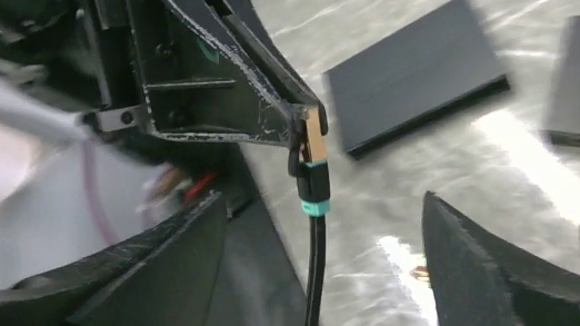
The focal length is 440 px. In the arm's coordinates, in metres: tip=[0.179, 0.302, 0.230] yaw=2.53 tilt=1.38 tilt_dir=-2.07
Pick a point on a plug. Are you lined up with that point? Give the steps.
Plug: at (313, 148)
Where the gripper would land if it went straight down: (489, 296)
Offset right in the picture ≈ -0.004 m
Offset up in the picture ≈ 0.024 m
Picture right, in the arm's axes = (cos(yaw), sin(yaw)) = (cos(2.53), sin(2.53)) = (-0.819, 0.574)
Picture up, in the arm's axes = (-sin(yaw), cos(yaw)) = (-0.574, -0.819)
Move = offset right × picture right + offset up × picture up = -0.004 × (-0.819, 0.574) + 0.024 × (-0.574, -0.819) = (-0.011, -0.022) m
New position = tip + move = (0.179, 0.302) + (-0.011, -0.022) = (0.168, 0.280) m
Distance to move = √((-0.011)² + (-0.022)²) = 0.025 m
Lined up (within 0.02 m)? 0.025 ≥ 0.02, so no
